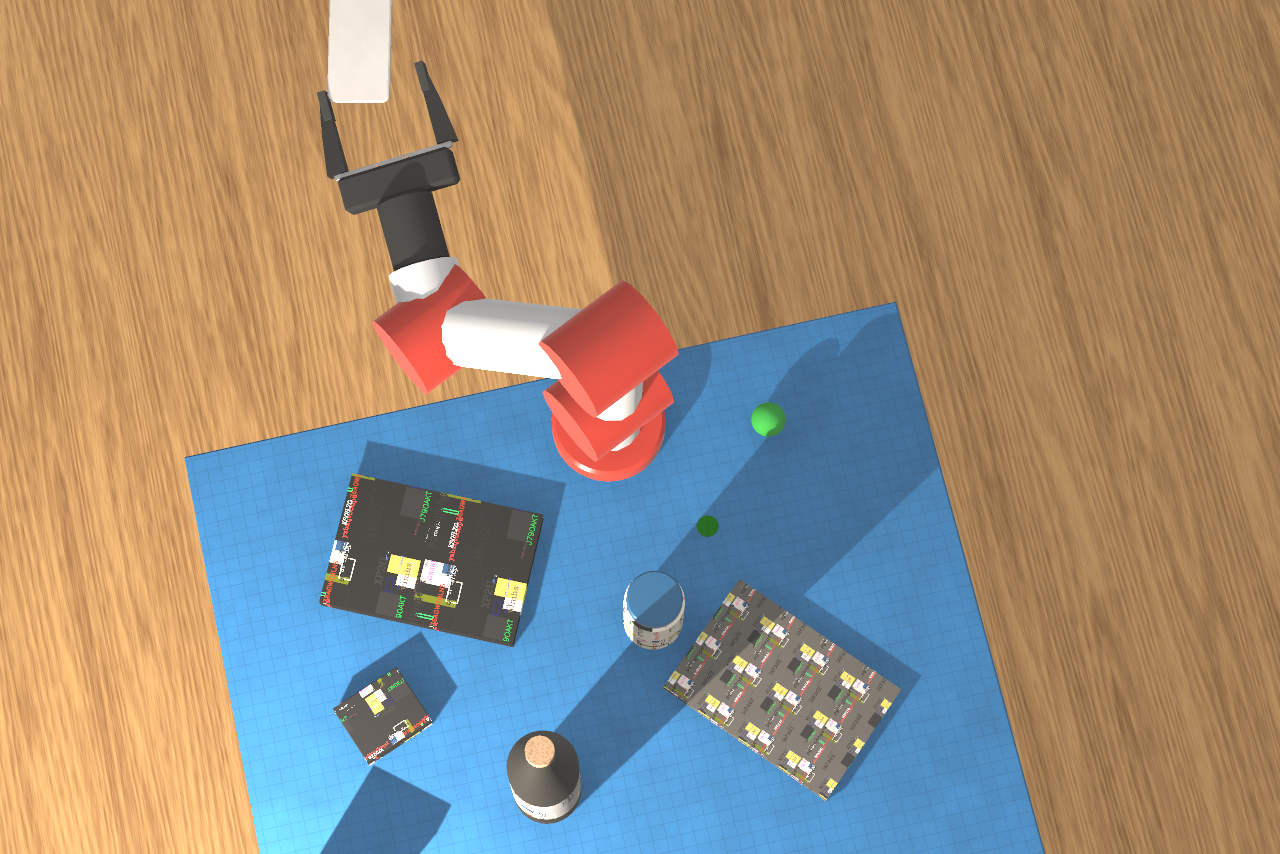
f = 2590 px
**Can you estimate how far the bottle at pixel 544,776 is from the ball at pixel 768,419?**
0.54 meters.

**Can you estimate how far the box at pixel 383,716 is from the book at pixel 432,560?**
0.19 meters.

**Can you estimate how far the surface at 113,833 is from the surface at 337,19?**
1.44 meters.

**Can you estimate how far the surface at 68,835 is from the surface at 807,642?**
1.36 meters.

